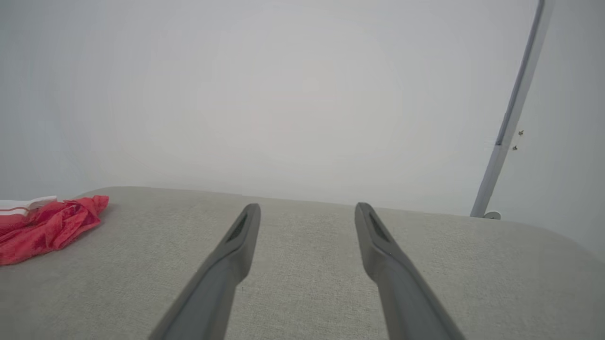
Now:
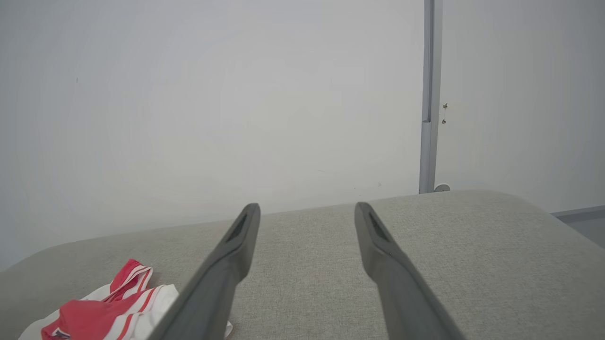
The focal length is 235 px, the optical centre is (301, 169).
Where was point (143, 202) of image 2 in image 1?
[199, 164]
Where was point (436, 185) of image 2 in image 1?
[487, 211]
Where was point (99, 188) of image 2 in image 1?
[163, 143]
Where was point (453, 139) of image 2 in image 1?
[520, 168]
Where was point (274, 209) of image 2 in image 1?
[319, 198]
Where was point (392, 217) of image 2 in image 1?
[451, 235]
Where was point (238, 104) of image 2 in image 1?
[311, 90]
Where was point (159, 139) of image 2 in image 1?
[227, 109]
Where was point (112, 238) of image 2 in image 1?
[171, 192]
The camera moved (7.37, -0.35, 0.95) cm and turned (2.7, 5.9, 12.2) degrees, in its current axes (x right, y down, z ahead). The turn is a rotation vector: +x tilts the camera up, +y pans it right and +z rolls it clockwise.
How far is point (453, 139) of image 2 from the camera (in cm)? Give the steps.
Match in image 1: (520, 168)
Lens distortion: too large to triangulate
Depth ~ 61.5 cm
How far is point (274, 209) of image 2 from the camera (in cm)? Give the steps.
Match in image 1: (319, 198)
Lens distortion: small
Corrected for the turn = (319, 198) rotated by (-2.7, -5.9, -12.2) degrees = (302, 207)
Disparity in x = 302 - 274 = 28 px
Pixels from centre = 302 - 301 = 1 px
Depth = (focal length * move right - pixels from centre * move ahead) / disparity = (235 * 7.37 - 1 * 0.95) / 28 = (1731.95 - 0.95) / 28 = 1731 / 28 = 61.8 cm
